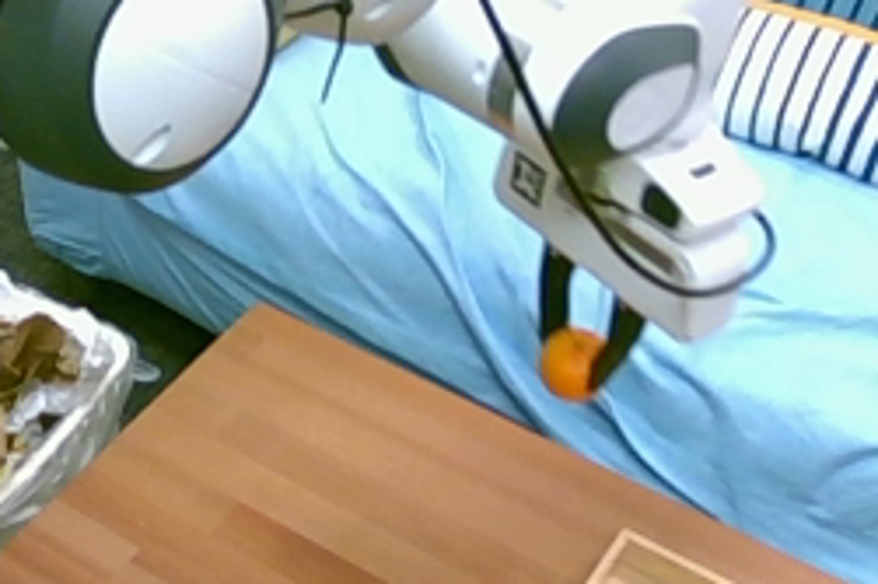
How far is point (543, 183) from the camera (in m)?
0.975
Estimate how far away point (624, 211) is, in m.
0.917
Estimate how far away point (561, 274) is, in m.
1.006
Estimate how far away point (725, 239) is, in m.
0.876
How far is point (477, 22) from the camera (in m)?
0.796
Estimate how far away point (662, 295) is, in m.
0.914
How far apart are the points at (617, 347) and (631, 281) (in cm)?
7.2
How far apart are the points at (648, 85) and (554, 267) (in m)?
0.255
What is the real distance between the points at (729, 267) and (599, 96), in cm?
18.6
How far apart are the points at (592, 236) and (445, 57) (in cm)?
20.2
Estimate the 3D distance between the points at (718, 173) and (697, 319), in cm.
9.3
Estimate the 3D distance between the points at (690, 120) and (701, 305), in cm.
11.6
